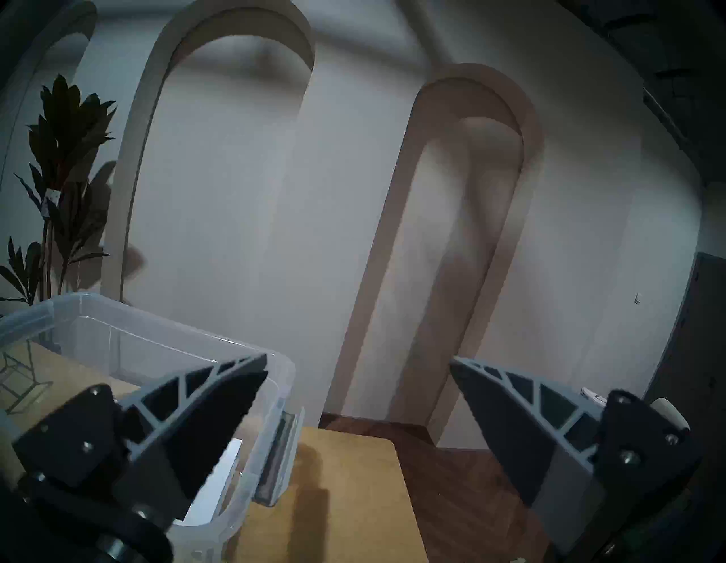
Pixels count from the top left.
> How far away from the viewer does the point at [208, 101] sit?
From the lens, the point at [208, 101] is about 1268 mm away.
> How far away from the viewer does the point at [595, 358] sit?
From the lens, the point at [595, 358] is about 1993 mm away.
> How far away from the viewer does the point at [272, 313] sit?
From the lens, the point at [272, 313] is about 1380 mm away.
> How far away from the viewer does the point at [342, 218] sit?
From the lens, the point at [342, 218] is about 1318 mm away.
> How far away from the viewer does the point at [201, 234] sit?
From the lens, the point at [201, 234] is about 1413 mm away.
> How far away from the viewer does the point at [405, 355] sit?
From the lens, the point at [405, 355] is about 1751 mm away.
